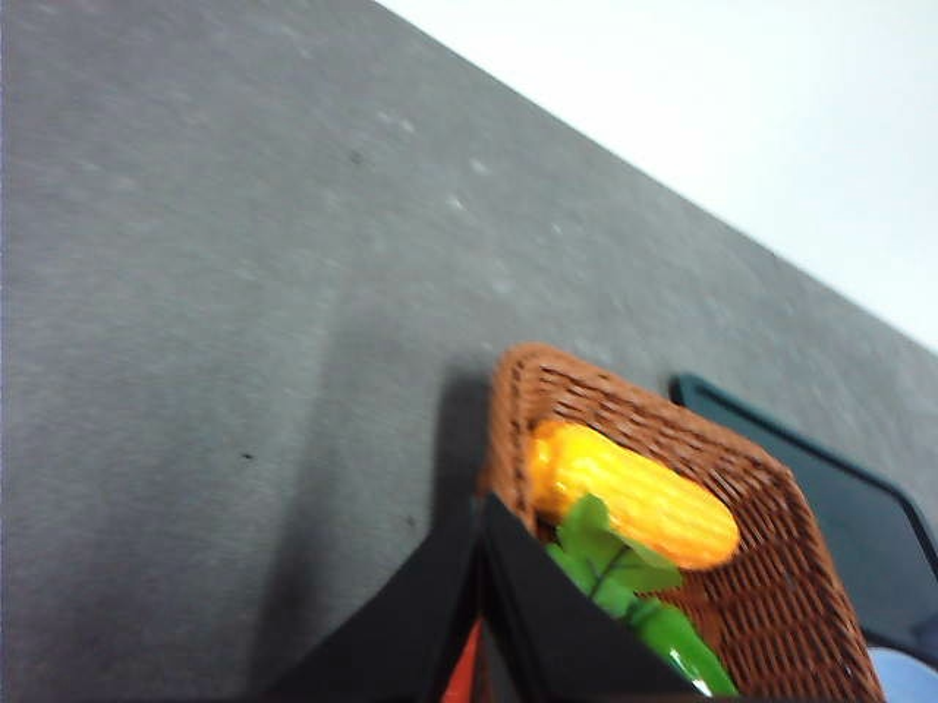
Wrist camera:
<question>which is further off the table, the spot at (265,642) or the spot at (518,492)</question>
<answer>the spot at (518,492)</answer>
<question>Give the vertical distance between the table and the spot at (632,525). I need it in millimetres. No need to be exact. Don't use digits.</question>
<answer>forty-nine millimetres</answer>
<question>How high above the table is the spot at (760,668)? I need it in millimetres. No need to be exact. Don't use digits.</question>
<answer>twenty-five millimetres</answer>
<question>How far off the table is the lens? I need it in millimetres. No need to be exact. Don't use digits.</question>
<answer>two hundred thirty-eight millimetres</answer>
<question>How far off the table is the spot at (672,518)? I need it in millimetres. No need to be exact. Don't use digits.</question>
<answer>fifty-four millimetres</answer>
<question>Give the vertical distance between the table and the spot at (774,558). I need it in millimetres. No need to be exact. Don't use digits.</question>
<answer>forty-five millimetres</answer>
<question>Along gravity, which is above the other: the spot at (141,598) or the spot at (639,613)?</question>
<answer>the spot at (639,613)</answer>
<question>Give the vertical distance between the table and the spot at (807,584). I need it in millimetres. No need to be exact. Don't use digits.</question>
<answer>fifty-five millimetres</answer>
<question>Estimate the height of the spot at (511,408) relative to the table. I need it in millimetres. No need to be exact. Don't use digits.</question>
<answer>sixty-five millimetres</answer>
